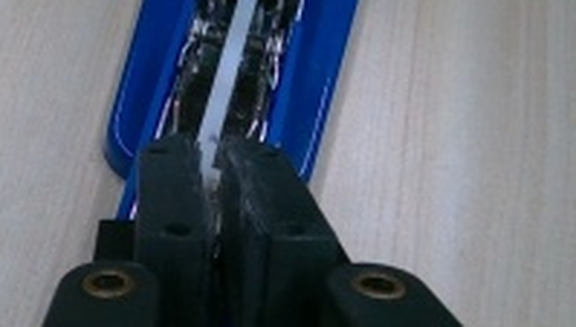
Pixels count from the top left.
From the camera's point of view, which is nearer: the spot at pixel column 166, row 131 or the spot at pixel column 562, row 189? The spot at pixel column 166, row 131.
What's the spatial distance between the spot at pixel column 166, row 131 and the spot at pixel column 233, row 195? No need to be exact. 28 millimeters.
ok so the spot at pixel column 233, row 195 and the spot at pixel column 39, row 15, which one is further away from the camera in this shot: The spot at pixel column 39, row 15.
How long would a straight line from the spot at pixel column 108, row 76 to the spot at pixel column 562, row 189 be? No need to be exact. 116 millimeters.
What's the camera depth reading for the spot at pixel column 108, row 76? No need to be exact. 157 millimeters.
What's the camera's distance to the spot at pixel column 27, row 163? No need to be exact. 143 millimeters.
